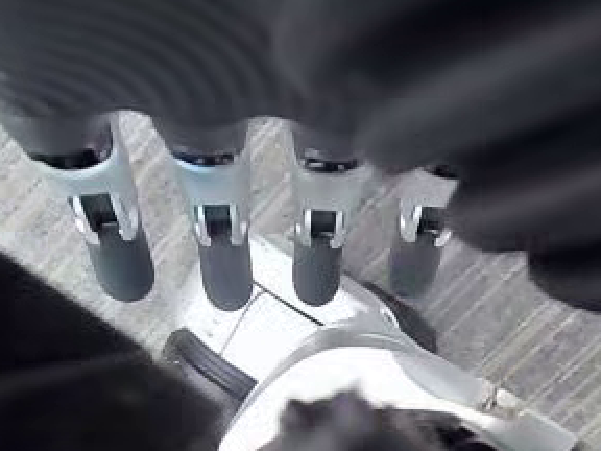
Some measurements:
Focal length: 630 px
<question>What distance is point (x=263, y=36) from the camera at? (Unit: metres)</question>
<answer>About 0.080 m.</answer>
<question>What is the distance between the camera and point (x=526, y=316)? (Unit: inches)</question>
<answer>About 21.3 in.</answer>
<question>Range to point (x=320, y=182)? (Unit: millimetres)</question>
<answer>About 151 mm.</answer>
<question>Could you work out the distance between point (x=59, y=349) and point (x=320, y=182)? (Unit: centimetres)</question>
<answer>About 8.2 cm.</answer>
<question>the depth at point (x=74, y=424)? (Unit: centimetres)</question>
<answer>About 7.4 cm.</answer>
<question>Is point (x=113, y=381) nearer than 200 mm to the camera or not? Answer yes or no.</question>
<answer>Yes.</answer>
